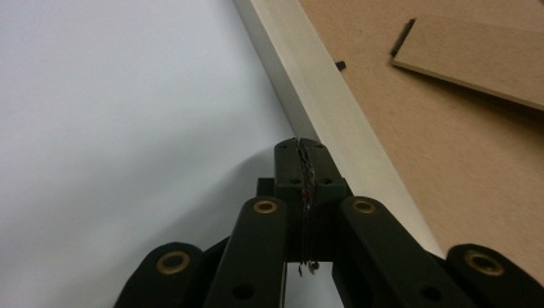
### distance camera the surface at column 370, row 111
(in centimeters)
18.2 cm

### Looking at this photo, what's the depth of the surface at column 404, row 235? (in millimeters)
62 mm

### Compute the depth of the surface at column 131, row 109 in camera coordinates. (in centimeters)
14.8 cm

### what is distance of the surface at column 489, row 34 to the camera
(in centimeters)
18.6 cm

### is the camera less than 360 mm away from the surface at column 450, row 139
yes

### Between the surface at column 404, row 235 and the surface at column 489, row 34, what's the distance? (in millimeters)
197 mm

